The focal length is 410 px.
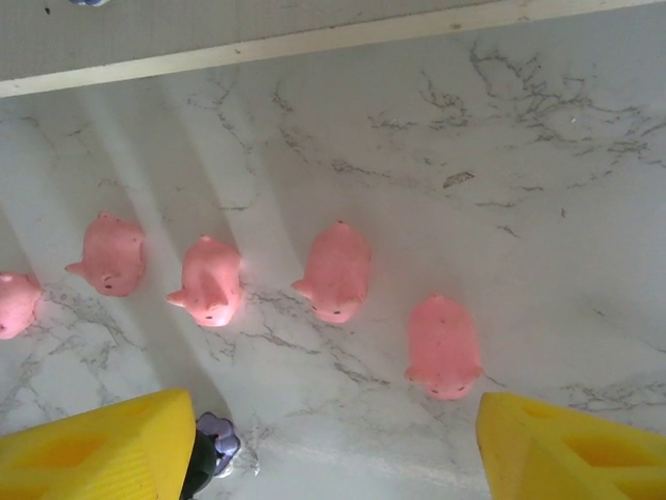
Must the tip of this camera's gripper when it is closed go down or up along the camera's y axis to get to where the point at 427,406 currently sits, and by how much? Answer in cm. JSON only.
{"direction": "down", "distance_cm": 3.9}

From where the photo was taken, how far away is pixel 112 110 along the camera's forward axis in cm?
25.4

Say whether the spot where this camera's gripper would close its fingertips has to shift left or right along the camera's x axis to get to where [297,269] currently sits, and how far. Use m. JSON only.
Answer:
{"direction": "left", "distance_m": 0.020}

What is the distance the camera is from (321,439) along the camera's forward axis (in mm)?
217

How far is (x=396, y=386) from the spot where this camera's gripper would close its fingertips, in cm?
12.0

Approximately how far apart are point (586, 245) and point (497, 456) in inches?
5.18

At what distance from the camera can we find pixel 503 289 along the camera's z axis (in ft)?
0.622

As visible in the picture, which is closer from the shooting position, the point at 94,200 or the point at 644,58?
the point at 644,58

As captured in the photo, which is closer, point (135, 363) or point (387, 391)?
point (387, 391)

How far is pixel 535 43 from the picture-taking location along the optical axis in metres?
0.184

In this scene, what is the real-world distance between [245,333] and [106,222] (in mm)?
100

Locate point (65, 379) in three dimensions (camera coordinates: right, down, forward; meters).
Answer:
(-0.178, 0.084, 0.269)

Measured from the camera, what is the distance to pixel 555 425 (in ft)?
0.238

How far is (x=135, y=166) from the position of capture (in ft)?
0.820

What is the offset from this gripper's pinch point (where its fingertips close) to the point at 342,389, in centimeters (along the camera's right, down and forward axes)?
(0.5, 3.5, 12.0)

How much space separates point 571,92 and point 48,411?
36.0 cm

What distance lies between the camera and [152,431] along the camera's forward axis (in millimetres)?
74

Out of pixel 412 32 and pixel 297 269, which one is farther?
pixel 297 269

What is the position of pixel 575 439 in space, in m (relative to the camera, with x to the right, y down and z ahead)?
(0.042, 0.032, 0.069)

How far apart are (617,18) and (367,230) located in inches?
5.57

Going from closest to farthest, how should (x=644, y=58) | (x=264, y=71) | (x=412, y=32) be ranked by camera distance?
(x=412, y=32)
(x=644, y=58)
(x=264, y=71)

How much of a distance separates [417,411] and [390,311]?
0.167ft

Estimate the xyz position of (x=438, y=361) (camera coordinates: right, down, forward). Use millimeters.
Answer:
(45, 46, 174)

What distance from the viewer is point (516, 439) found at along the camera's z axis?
7.4 cm

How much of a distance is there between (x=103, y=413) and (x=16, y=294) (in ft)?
0.790

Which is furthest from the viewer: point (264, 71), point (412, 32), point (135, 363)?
point (135, 363)

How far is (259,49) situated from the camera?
0.160m
